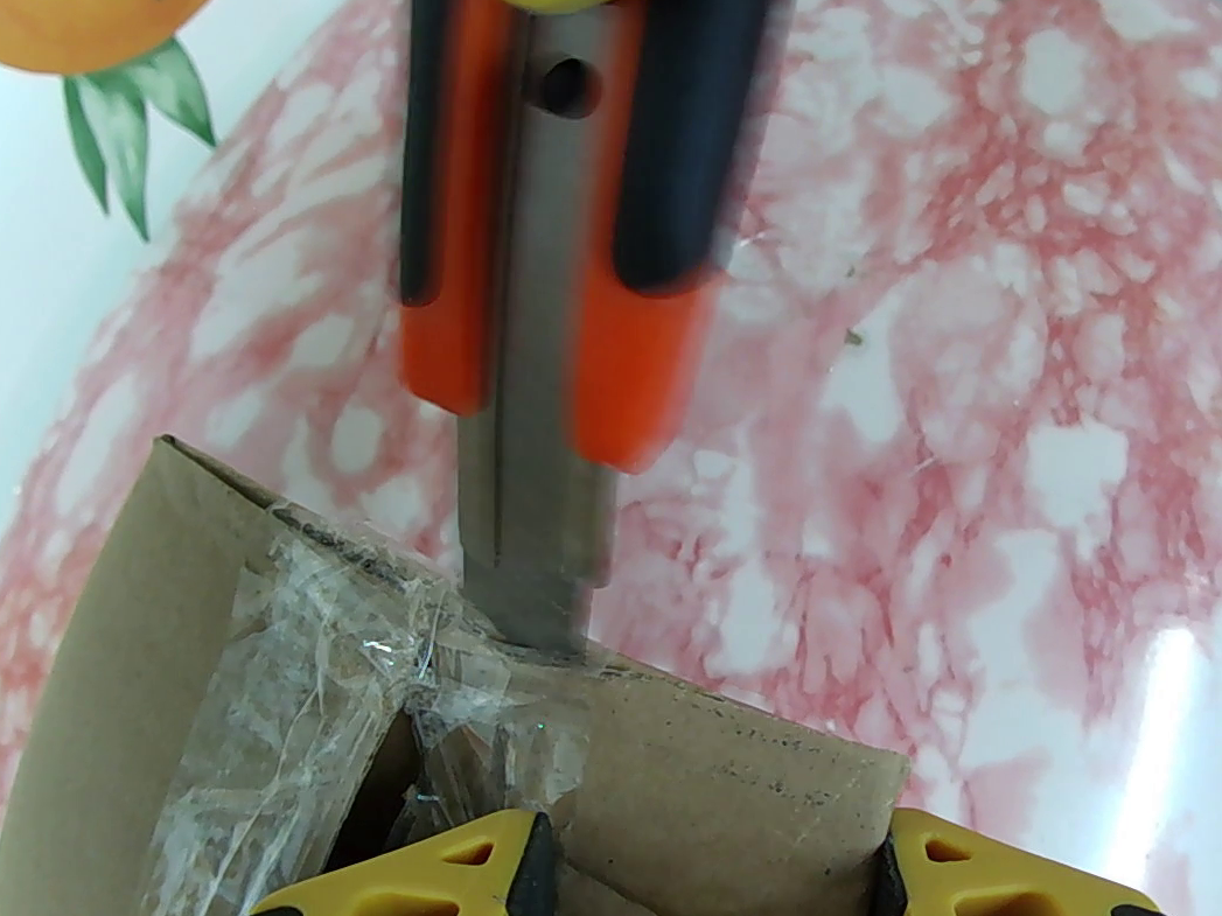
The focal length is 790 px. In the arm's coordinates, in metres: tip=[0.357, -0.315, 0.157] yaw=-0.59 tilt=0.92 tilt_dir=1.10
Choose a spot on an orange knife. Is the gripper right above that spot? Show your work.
Orange knife: pixel (533, 384)
Going straight down, the gripper lands at: (660, 823)
Gap right in the image ≈ -0.006 m
Gap up in the image ≈ 0.042 m
Image right, in the arm's axes = (cos(yaw), sin(yaw)) = (cos(-0.59), sin(-0.59)) = (0.831, -0.556)
Image up, in the arm's axes = (-sin(yaw), cos(yaw)) = (0.556, 0.831)
Move = gap right × image right + gap up × image up = -0.006 × (0.831, -0.556) + 0.042 × (0.556, 0.831) = (0.018, 0.038) m
Target = tip + move = (0.357, -0.315) + (0.018, 0.038) = (0.375, -0.277) m
Distance to move = √(0.018² + 0.038²) = 0.042 m
Lined up (within 0.02 m)? 0.042 ≥ 0.02, so no
